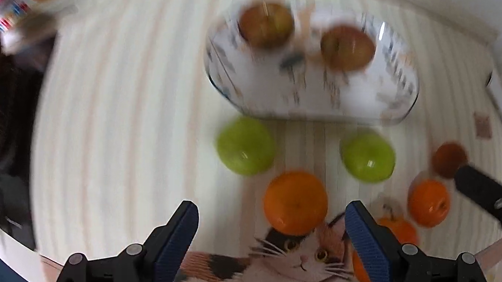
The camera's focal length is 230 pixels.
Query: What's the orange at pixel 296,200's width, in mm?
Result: 63 millimeters
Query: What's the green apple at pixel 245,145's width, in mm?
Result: 53 millimeters
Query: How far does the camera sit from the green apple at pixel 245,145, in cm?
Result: 20.5 centimeters
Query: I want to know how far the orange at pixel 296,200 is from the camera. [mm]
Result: 201 millimeters
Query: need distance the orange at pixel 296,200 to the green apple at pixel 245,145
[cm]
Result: 6.9 centimeters
